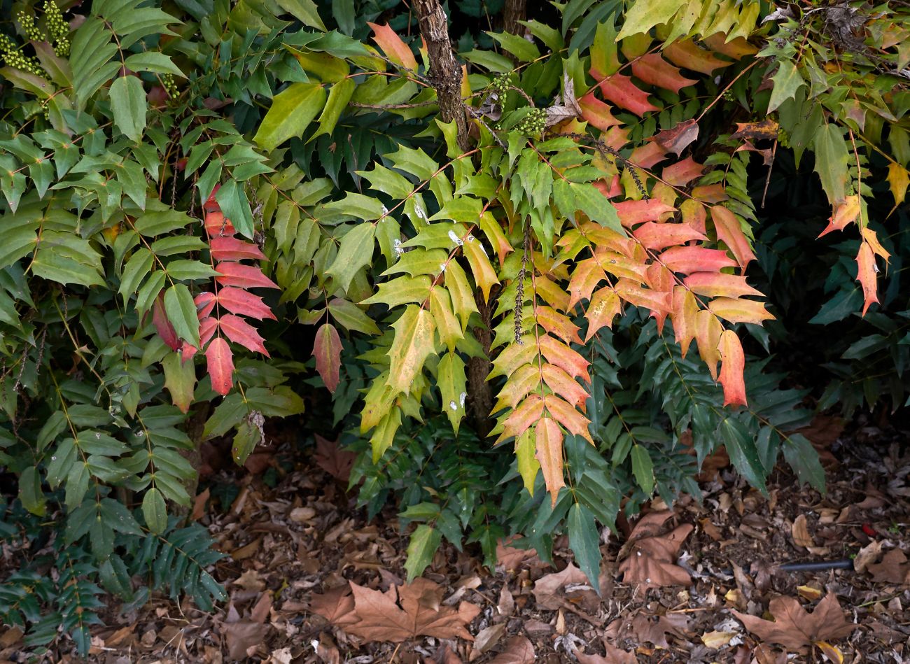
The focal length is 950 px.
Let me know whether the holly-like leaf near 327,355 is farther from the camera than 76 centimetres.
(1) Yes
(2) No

(1)

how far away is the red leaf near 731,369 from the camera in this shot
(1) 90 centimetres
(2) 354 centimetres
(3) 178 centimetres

(1)

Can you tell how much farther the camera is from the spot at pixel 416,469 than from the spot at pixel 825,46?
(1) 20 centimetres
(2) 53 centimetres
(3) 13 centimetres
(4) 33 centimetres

(4)

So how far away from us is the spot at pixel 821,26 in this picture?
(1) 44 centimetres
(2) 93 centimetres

(2)

